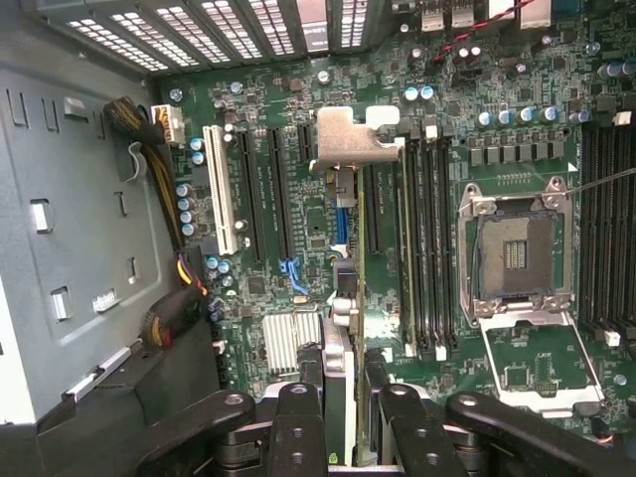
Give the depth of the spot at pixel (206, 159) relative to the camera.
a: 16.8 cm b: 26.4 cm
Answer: b
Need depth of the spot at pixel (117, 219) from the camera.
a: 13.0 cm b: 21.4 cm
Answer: b
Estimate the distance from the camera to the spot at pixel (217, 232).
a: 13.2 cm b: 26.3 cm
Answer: b
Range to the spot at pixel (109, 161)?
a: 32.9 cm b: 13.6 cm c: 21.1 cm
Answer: c
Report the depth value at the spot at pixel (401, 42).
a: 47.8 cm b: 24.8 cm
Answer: b
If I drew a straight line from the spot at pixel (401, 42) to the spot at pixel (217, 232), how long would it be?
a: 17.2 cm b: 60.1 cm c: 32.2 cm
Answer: a
